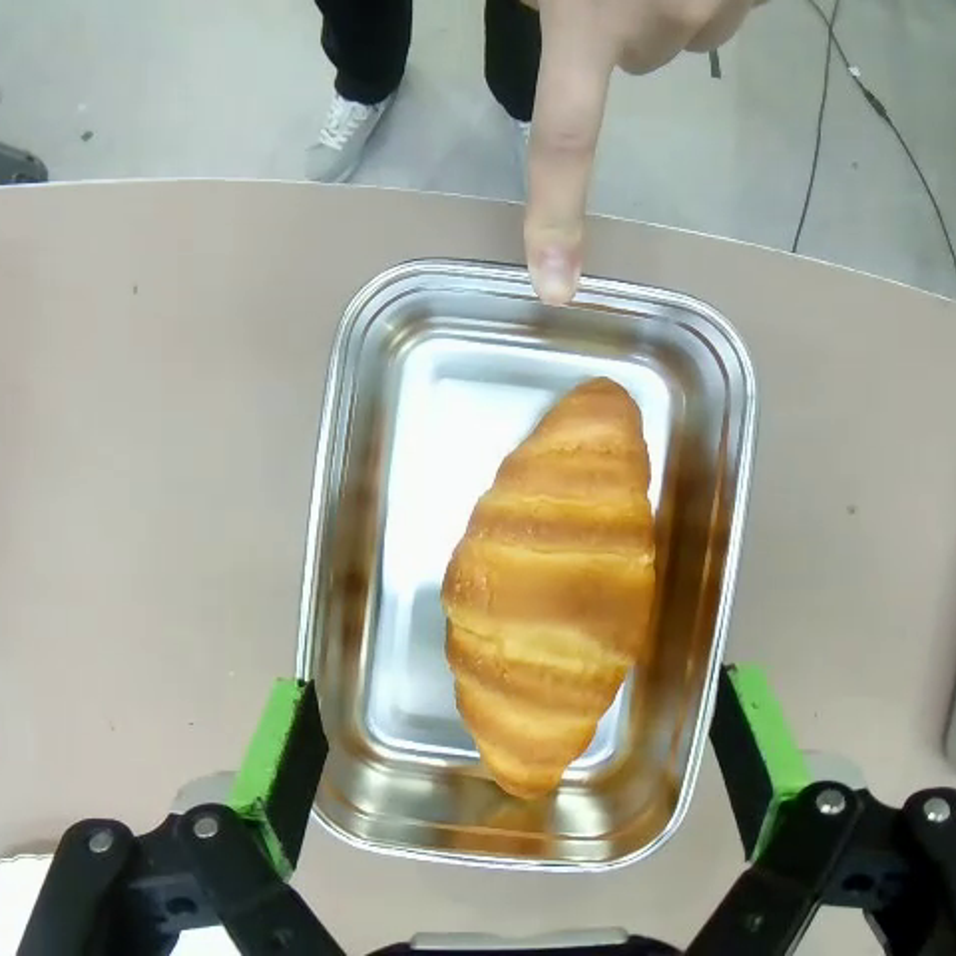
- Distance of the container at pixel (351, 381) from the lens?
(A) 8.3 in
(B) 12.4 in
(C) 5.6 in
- A
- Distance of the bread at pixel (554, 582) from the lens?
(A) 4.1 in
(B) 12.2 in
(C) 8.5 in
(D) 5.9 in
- C
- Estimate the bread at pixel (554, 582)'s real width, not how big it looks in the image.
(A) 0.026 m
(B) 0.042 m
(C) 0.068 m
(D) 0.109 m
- C
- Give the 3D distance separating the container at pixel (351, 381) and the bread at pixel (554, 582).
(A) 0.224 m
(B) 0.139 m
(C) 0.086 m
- C
